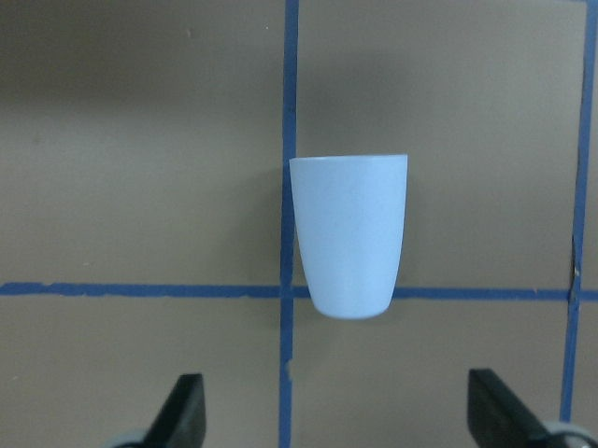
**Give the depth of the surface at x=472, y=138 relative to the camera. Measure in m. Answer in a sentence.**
In camera coordinates, the surface at x=472, y=138 has a depth of 0.342 m.

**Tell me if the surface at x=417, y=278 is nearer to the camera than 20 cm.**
no

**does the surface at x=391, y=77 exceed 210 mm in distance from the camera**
yes

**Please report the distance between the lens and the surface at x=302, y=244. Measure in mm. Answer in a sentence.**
Along the camera's viewing axis, the surface at x=302, y=244 is 284 mm out.

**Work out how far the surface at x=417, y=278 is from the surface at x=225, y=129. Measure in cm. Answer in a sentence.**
The direct distance between the surface at x=417, y=278 and the surface at x=225, y=129 works out to 18.9 cm.

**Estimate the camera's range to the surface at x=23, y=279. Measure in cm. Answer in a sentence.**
From the viewpoint of this photo, the surface at x=23, y=279 is 31.4 cm away.

